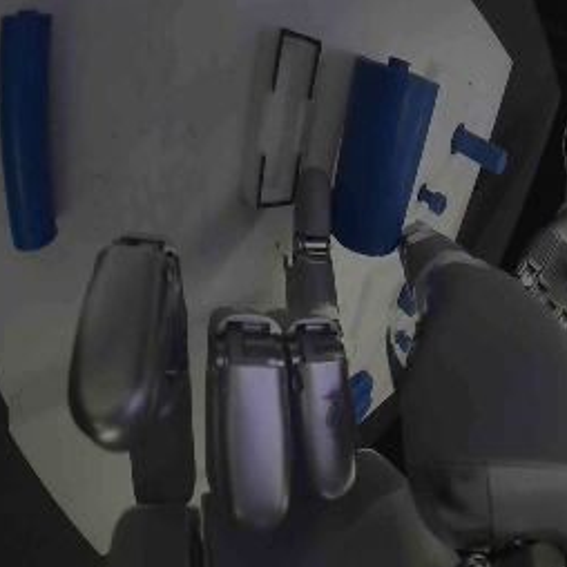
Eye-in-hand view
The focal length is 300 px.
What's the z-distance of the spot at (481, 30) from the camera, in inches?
It's roughly 6.6 inches from the lens.
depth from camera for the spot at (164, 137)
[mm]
Maybe 99 millimeters.
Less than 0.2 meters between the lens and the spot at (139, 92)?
yes
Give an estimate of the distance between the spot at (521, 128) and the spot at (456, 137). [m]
Approximately 0.246 meters.
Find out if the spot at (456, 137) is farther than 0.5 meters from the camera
no
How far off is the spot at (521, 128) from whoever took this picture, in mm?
That's 308 millimeters.
